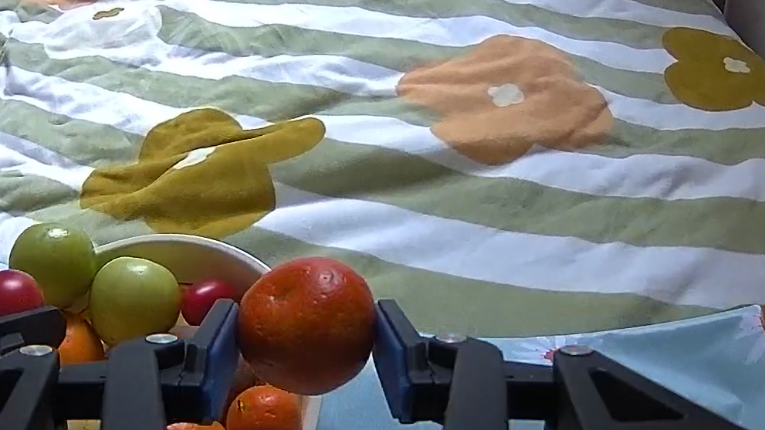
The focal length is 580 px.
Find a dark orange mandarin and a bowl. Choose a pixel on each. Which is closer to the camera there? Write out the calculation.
Dark orange mandarin: at (307, 324), depth ≈ 12.8 cm
Bowl: at (209, 252), depth ≈ 34.7 cm
Comparison: 12.8 < 34.7
Answer: dark orange mandarin
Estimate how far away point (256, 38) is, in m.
0.906
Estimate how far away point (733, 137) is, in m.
0.603
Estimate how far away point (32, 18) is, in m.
1.072
